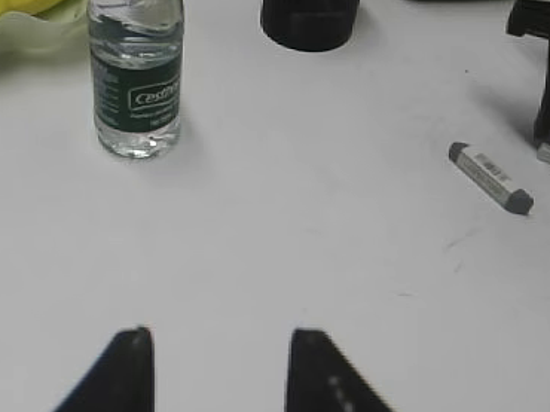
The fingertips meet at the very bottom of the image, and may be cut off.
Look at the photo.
gripper tip distance to the bottle: 12.9 inches
